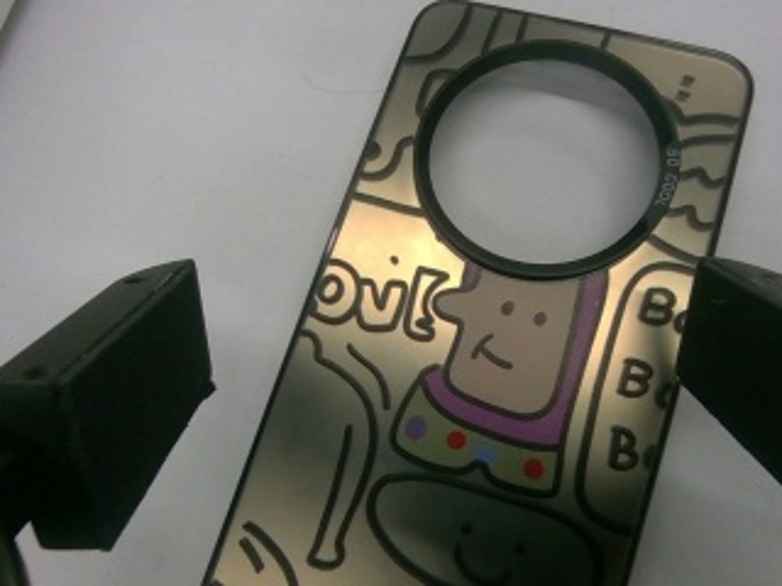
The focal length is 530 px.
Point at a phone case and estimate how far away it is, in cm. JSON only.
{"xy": [460, 440], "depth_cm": 10.6}
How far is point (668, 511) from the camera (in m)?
0.109
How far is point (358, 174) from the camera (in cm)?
12.2
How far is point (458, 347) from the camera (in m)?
0.110
